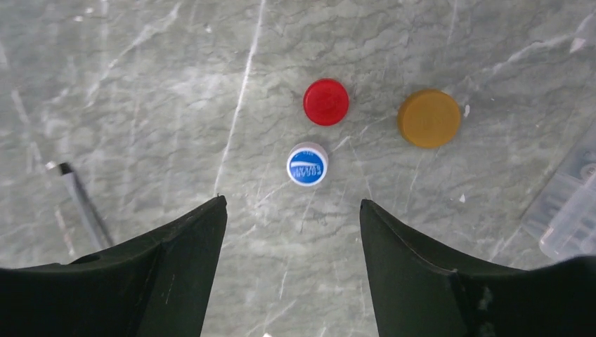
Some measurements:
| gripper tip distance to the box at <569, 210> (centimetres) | 18 |
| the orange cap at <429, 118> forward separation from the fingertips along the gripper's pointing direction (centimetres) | 8 |
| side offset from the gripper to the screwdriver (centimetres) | left: 18 |
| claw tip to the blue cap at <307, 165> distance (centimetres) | 7 |
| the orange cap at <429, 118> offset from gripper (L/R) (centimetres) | right: 9 |
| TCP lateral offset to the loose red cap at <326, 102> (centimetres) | right: 2 |
